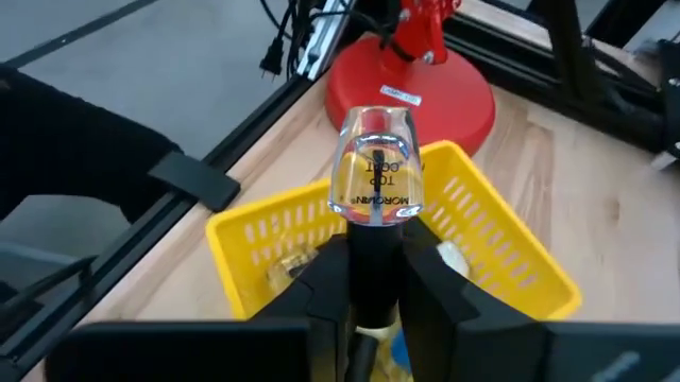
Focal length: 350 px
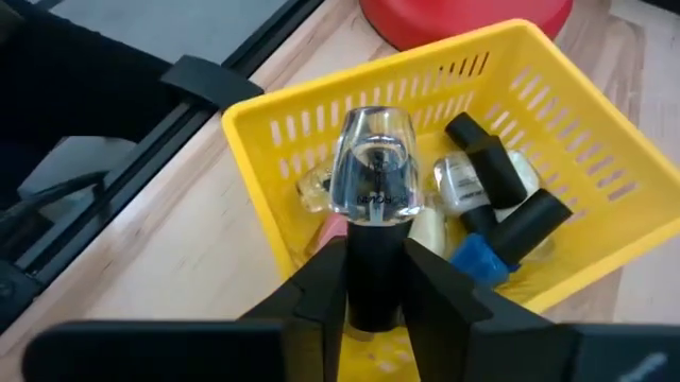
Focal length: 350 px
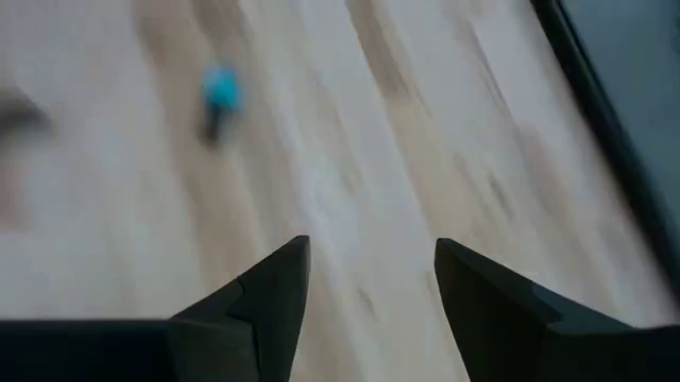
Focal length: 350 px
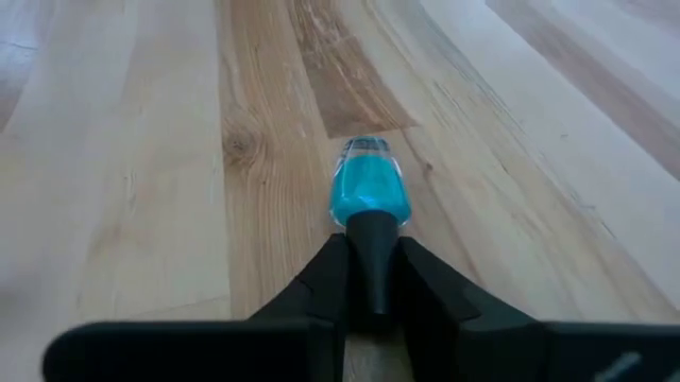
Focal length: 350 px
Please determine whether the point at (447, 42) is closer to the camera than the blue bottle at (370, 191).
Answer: No
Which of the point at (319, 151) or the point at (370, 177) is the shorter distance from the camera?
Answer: The point at (370, 177)
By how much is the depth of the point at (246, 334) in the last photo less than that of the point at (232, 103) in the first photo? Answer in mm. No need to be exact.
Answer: 1293 millimeters
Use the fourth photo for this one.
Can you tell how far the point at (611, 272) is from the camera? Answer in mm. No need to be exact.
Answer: 103 millimeters
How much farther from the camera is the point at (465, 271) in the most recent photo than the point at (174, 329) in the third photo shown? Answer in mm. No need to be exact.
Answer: 67 millimeters
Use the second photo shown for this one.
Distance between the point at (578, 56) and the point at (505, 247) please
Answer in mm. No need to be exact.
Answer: 189 millimeters
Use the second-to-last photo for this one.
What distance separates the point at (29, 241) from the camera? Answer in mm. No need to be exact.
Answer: 205 millimeters
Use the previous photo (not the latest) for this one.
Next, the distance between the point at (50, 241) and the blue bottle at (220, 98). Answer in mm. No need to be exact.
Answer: 141 millimeters
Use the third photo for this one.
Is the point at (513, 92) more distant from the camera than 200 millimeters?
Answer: Yes
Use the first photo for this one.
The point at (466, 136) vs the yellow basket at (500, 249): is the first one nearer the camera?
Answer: No
